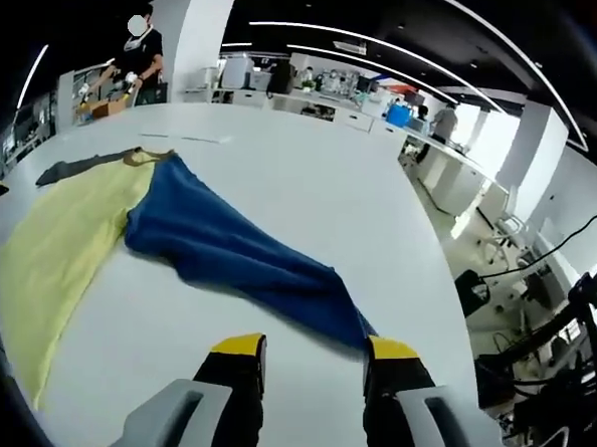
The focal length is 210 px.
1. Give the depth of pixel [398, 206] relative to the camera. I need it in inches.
13.9
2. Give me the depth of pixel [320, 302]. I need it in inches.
6.2
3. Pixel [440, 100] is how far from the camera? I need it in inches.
171.0
